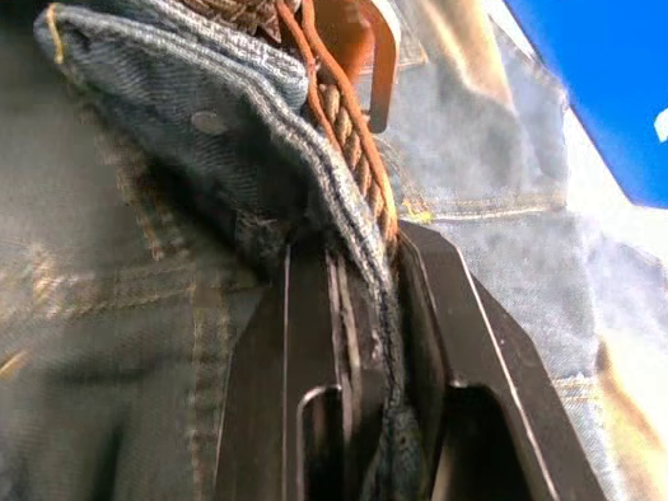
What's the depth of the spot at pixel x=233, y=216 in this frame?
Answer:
9.7 centimetres
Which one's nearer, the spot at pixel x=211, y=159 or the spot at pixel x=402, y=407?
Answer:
the spot at pixel x=402, y=407
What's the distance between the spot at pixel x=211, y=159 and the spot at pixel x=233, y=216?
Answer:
1.3 centimetres
